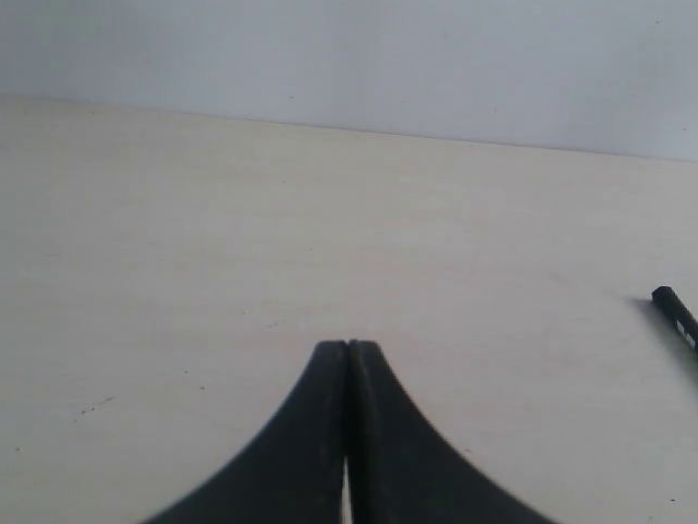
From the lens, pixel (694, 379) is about 374 mm away.
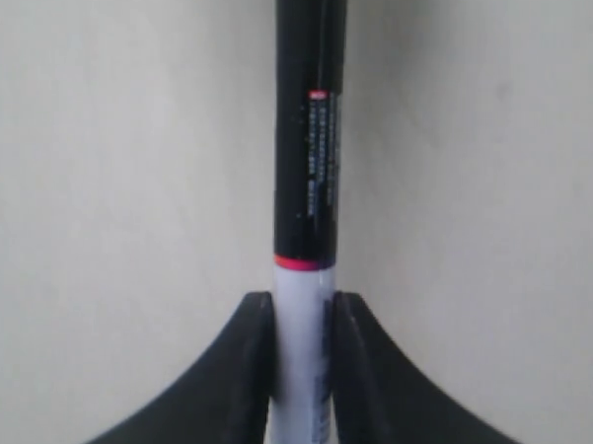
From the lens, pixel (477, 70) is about 121 mm away.
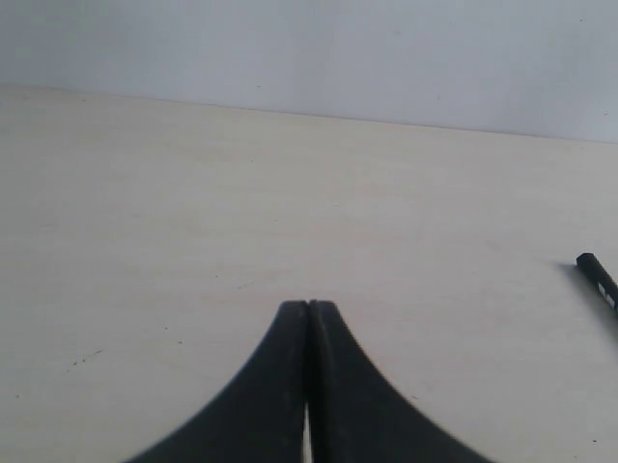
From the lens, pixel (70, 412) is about 280 mm away.
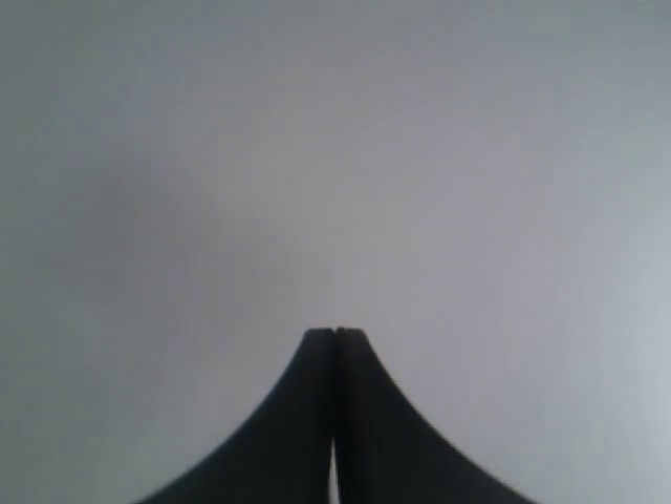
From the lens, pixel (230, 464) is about 66 mm away.
